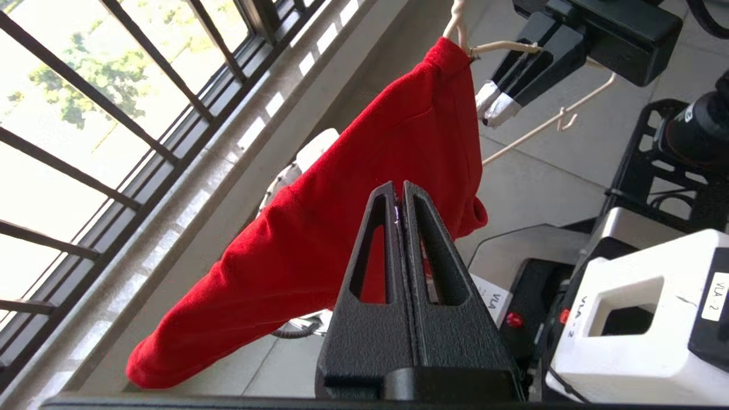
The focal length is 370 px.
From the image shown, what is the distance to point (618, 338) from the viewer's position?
373 millimetres

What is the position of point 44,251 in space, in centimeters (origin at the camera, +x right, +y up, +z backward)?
(-65.7, -8.8, -74.7)

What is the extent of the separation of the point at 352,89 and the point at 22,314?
1.030 metres

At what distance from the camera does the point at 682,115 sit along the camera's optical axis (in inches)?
21.29

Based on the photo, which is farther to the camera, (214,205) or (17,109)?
(214,205)

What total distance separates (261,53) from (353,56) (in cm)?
32.8

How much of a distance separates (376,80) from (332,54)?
276mm

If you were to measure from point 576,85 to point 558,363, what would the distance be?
988 mm

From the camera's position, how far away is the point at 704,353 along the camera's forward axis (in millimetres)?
269

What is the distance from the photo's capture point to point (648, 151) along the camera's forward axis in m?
0.579

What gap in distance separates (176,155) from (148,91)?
0.148 meters

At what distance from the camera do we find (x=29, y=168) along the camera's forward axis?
2.082 feet

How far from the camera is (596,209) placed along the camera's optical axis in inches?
40.44

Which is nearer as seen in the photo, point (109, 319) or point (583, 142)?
point (109, 319)

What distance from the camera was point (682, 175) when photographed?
563 millimetres

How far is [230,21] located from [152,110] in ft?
1.019

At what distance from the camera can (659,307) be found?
33.2 centimetres

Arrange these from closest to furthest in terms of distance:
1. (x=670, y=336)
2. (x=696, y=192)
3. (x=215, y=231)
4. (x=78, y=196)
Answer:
(x=670, y=336)
(x=696, y=192)
(x=78, y=196)
(x=215, y=231)

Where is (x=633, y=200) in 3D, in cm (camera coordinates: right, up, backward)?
(40.2, 1.3, -54.7)

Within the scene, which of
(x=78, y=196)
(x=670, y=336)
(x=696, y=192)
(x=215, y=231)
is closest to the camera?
(x=670, y=336)

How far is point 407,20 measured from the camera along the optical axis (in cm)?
135.3

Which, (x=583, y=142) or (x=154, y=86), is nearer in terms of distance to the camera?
(x=154, y=86)

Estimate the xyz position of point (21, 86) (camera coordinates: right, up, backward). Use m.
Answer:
(-0.531, 0.188, -0.565)
